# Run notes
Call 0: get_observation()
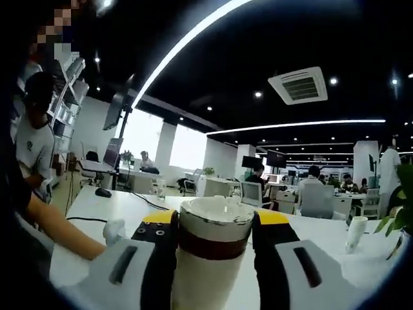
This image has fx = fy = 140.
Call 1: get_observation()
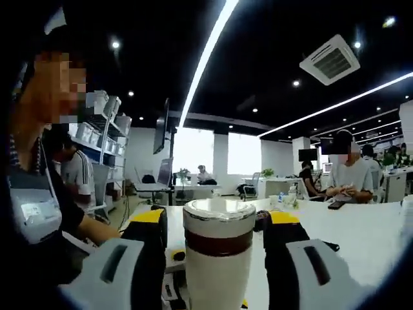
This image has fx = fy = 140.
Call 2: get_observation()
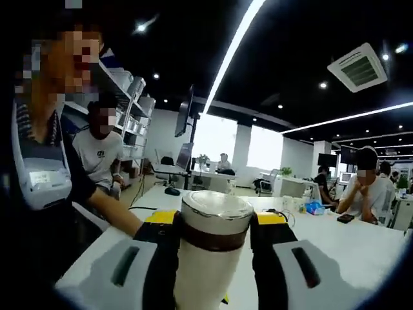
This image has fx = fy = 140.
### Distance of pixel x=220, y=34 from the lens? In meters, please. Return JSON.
{"answer_m": 1.61}

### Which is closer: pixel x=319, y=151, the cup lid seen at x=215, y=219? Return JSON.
{"answer": "cup lid seen at x=215, y=219"}

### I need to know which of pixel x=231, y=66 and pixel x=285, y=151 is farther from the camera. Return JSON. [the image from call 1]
{"answer": "pixel x=285, y=151"}

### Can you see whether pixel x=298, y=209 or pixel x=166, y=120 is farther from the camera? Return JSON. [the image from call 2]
{"answer": "pixel x=166, y=120"}

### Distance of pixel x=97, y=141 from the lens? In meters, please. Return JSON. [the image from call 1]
{"answer_m": 1.63}

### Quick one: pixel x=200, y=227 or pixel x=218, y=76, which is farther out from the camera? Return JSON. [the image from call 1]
{"answer": "pixel x=218, y=76"}

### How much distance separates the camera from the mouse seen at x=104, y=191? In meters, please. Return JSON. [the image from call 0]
{"answer_m": 0.52}

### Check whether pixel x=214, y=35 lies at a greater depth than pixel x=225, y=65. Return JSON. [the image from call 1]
{"answer": false}

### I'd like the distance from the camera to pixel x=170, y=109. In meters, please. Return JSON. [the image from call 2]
{"answer_m": 4.72}

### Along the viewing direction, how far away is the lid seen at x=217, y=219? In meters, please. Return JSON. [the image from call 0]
{"answer_m": 0.08}

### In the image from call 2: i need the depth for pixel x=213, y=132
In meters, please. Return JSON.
{"answer_m": 4.82}

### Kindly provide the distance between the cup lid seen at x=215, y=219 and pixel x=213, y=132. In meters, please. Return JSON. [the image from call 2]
{"answer_m": 4.78}

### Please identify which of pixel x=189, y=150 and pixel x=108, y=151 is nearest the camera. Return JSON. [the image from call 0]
{"answer": "pixel x=108, y=151"}

